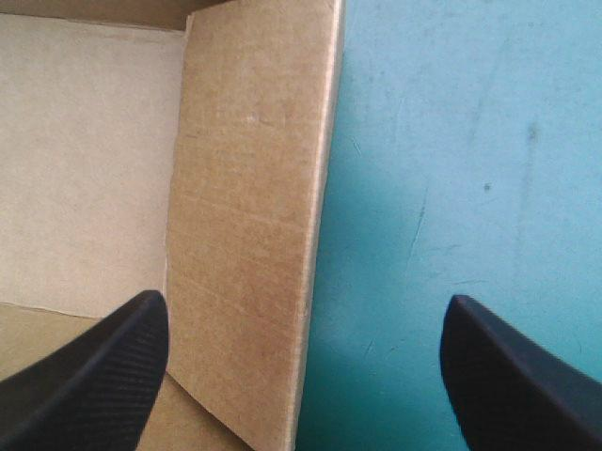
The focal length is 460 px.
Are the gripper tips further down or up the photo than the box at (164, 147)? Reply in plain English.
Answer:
The gripper tips are further down in the photo.
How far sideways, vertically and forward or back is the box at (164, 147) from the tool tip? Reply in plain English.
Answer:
81 millimetres left, 7 millimetres up and 164 millimetres forward.
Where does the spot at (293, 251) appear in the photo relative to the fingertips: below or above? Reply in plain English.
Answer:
The spot at (293, 251) appears above the fingertips in the photo.
